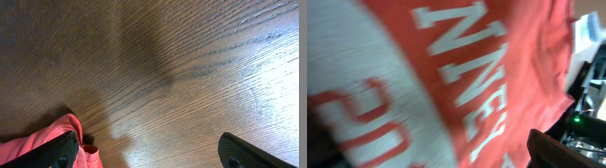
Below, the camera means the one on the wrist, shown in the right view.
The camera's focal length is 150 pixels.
Does point 553,144 or point 582,101 sit farther from the camera?
point 582,101
Could you tell me how far apart point 575,127 and point 576,69 really are? (Unit: mm)
144 mm
what is distance of point 315,44 to the camera
(Unit: mm)
65 mm
I need to know: is point 596,120 over 700 mm from the camera?
no
Can you measure point 582,101 to point 553,144? (Unit: mm)
399 mm
